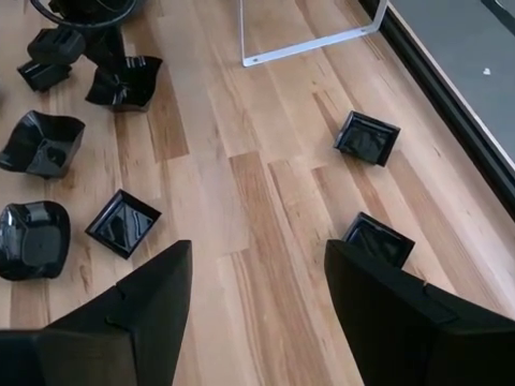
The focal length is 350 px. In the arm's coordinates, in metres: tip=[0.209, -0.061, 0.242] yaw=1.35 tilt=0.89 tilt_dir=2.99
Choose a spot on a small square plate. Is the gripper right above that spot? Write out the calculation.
Small square plate: at (370, 235)
Where the gripper would land: (265, 346)
Error right in the image ~ 0.114 m
Error up in the image ~ 0.104 m
Image right, in the arm's axes = (cos(yaw), sin(yaw)) = (cos(1.35), sin(1.35)) = (0.219, 0.976)
Image up, in the arm's axes = (-sin(yaw), cos(yaw)) = (-0.976, 0.219)
Move = error right * image right + error up * image up = 0.114 * (0.219, 0.976) + 0.104 * (-0.976, 0.219) = (-0.077, 0.134) m
Target = tip + move = (0.209, -0.061) + (-0.077, 0.134) = (0.132, 0.073) m
Distance to move = sqrt((-0.077)**2 + 0.134**2) = 0.155 m
Lined up (within 0.02 m)? 0.155 >= 0.02, so no
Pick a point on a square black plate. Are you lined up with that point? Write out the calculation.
Square black plate: at (124, 220)
Where the gripper would land: (265, 346)
Error right in the image ~ -0.150 m
Error up in the image ~ 0.128 m
Image right, in the arm's axes = (cos(yaw), sin(yaw)) = (cos(1.35), sin(1.35)) = (0.219, 0.976)
Image up, in the arm's axes = (-sin(yaw), cos(yaw)) = (-0.976, 0.219)
Move = error right * image right + error up * image up = -0.150 * (0.219, 0.976) + 0.128 * (-0.976, 0.219) = (-0.158, -0.118) m
Target = tip + move = (0.209, -0.061) + (-0.158, -0.118) = (0.051, -0.179) m
Distance to move = sqrt((-0.158)**2 + (-0.118)**2) = 0.197 m
Lined up (within 0.02 m)? 0.197 >= 0.02, so no
